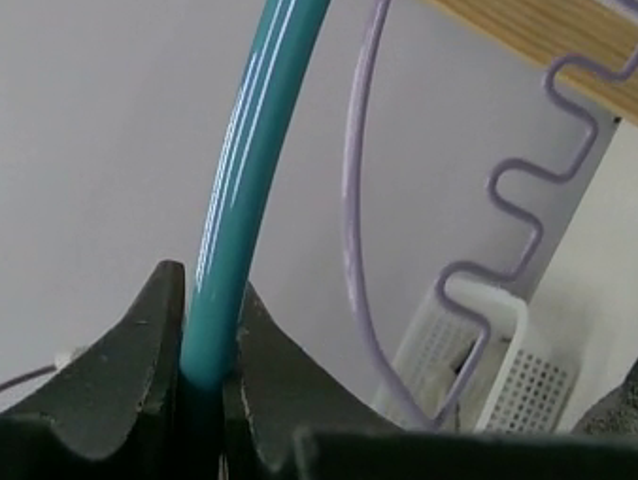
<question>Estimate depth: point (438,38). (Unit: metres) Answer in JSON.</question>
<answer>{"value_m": 1.032}</answer>
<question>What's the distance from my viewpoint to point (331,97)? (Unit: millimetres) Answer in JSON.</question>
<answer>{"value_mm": 1015}</answer>
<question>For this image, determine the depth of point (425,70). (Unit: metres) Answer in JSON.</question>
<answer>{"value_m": 1.036}</answer>
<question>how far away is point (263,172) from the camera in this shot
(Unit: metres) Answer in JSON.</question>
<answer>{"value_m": 0.085}</answer>
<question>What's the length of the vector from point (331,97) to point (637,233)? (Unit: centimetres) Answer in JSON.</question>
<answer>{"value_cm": 40.7}</answer>
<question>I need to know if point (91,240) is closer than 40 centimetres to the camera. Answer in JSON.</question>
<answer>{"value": false}</answer>
